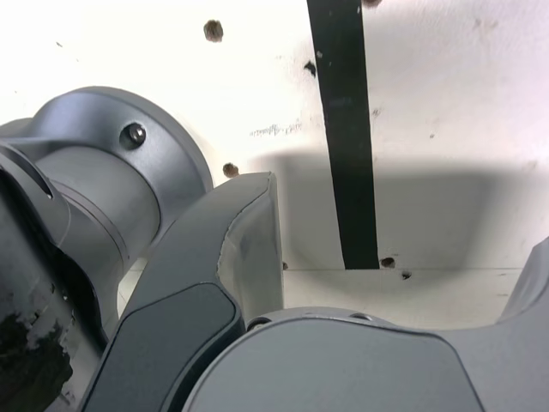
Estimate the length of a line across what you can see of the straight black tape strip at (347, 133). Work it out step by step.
Physical span ≈ 2.0 cm
Edge pixels: (326, 136), (369, 131)
Apparent span = sqrt((369 - 326)^2 + (136 - 131)^2) = 43 px
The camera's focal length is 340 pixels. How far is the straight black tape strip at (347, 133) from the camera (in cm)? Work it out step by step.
Depth = focal length * physical span / apparent span = 340 * 2.0 / 43 = 15.8 cm
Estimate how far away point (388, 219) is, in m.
0.18
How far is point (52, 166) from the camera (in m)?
0.14
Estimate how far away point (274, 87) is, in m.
0.15
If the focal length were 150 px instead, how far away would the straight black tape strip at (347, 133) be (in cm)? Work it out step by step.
Depth = focal length * physical span / apparent span = 150 * 2.0 / 43 = 7.0 cm
